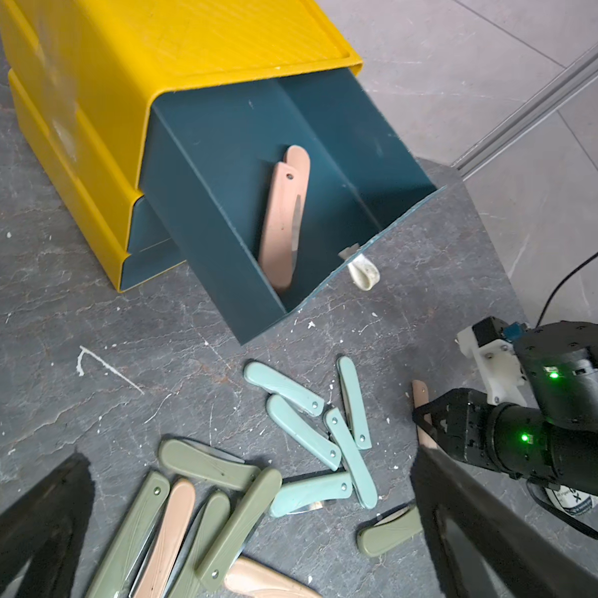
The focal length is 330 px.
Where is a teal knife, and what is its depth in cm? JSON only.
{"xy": [280, 412], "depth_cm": 34.6}
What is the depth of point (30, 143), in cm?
34.5
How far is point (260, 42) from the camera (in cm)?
20.9
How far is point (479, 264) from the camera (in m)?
0.636
